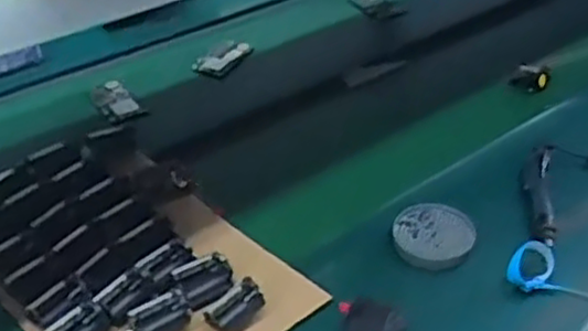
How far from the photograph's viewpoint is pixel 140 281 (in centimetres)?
102.0

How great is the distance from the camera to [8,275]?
1.051 m

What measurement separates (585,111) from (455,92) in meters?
0.267

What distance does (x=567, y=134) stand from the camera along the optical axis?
1222 mm

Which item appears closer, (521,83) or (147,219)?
(147,219)

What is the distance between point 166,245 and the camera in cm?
105.6

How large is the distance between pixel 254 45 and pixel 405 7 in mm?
407

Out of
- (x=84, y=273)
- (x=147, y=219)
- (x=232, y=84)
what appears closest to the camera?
(x=84, y=273)

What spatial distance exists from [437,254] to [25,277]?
21.08 inches

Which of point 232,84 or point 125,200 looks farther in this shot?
point 232,84

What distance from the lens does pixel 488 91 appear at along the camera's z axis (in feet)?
4.692

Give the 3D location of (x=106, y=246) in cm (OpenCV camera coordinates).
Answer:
(-24.1, 10.8, 105.6)

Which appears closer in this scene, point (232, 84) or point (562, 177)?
point (562, 177)

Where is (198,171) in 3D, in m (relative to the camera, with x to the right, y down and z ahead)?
(-0.177, 0.013, 1.516)

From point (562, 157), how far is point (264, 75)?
684mm

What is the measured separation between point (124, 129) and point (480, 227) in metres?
0.587

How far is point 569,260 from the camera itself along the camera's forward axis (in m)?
1.019

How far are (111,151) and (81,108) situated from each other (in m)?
0.194

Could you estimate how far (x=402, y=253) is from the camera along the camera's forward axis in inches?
41.66

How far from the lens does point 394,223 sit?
3.652 feet

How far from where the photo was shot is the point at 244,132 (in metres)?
1.516

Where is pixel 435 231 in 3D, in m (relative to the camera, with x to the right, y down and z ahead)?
(0.200, 0.092, 1.082)

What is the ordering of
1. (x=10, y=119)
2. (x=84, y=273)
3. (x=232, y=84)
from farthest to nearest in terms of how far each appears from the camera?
(x=232, y=84)
(x=10, y=119)
(x=84, y=273)
